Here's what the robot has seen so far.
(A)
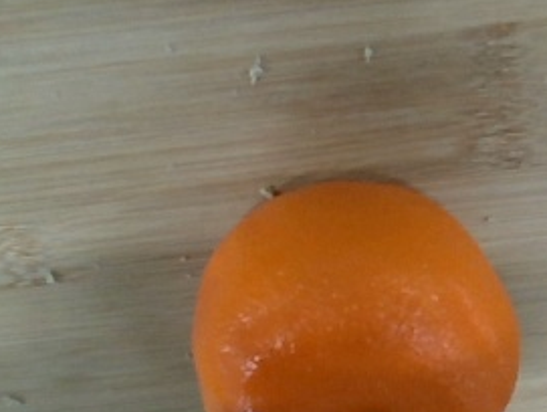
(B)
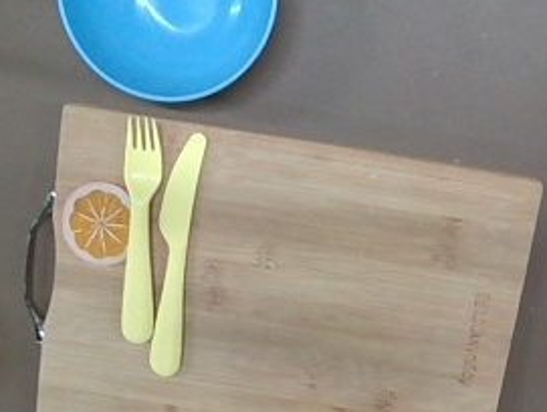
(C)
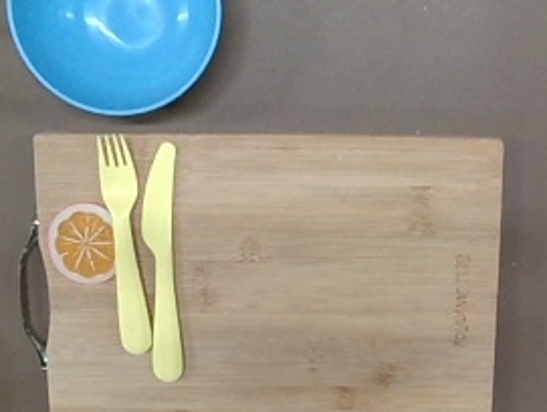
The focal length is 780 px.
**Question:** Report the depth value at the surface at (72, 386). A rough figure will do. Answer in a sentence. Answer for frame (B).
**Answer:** Measured from the camera, the surface at (72, 386) is 58 cm away.

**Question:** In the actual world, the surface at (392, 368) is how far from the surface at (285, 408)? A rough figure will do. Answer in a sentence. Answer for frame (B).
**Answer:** The vector from the surface at (392, 368) to the surface at (285, 408) has a length of 8 cm.

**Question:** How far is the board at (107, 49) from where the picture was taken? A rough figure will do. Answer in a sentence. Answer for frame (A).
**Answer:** Along the camera's viewing axis, the board at (107, 49) is 18 cm out.

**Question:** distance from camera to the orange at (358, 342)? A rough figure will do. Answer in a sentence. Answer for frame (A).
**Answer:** The z-distance from the camera to the orange at (358, 342) is 15 cm.

